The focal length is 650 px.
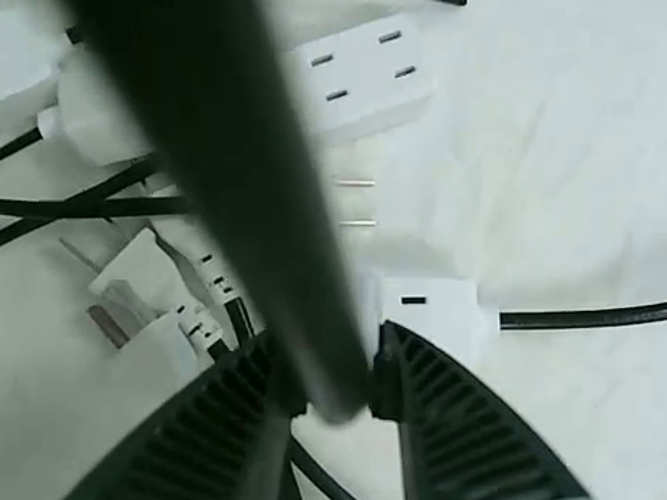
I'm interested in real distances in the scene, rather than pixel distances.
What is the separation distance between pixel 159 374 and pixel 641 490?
0.145 meters

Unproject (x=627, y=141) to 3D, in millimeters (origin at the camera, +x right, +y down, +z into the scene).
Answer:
(95, -35, 209)

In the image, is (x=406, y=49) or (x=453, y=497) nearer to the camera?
(x=453, y=497)

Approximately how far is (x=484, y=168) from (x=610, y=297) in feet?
0.183

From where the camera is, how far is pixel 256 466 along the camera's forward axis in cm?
9.5

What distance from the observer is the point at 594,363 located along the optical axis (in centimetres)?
19.8

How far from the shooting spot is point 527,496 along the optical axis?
8.2 cm

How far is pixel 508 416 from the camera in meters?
0.098

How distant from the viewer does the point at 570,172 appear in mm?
207

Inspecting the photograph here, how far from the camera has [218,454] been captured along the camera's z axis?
0.093 m

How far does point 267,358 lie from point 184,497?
0.107ft

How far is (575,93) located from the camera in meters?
0.211

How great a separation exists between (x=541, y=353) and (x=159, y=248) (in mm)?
119

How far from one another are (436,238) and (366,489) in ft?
0.252

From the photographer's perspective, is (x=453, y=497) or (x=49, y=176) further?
(x=49, y=176)

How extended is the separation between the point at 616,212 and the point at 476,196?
0.045 m

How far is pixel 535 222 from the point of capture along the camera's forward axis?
8.02 inches

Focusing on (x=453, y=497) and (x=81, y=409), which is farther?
(x=81, y=409)

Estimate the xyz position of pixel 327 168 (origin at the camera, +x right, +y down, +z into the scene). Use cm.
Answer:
(-0.2, -2.6, 20.6)

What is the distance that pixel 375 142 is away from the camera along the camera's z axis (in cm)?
20.7

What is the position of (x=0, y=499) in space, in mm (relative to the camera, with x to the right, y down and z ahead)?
(-90, 68, 183)
